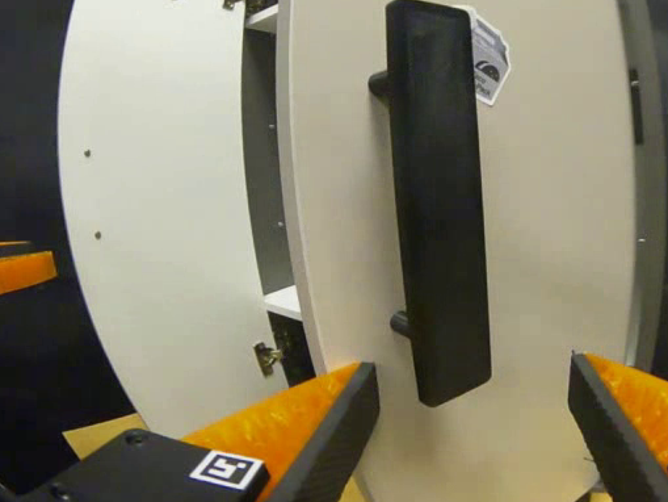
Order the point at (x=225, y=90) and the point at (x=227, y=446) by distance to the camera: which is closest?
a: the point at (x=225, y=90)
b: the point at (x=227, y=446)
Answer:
b
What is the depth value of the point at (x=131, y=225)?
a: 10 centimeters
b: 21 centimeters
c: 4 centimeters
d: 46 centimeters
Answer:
d
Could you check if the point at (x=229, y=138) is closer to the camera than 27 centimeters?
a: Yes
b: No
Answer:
b
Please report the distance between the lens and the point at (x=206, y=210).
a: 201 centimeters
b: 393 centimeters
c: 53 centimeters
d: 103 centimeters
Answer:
c
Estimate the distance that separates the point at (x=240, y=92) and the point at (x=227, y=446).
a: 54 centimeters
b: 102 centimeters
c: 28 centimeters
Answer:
a
